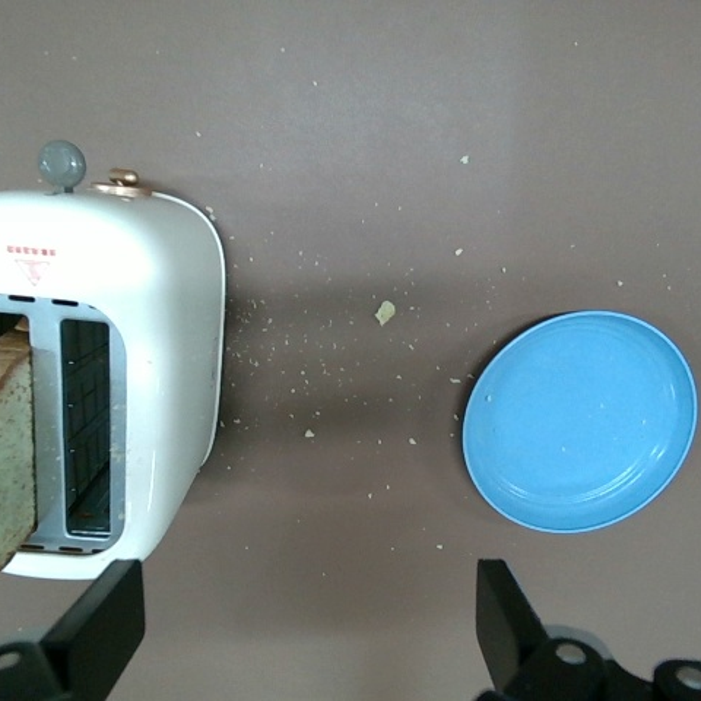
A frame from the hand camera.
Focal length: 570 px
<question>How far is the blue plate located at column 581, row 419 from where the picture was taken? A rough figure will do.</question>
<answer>Close to 49 cm.</answer>
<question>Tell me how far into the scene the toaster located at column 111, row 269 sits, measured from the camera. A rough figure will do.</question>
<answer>It's 28 cm away.</answer>
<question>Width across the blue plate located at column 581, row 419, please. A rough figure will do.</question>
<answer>Around 20 cm across.</answer>
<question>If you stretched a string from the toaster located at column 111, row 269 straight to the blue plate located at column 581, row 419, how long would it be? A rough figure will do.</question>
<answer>39 cm or so.</answer>
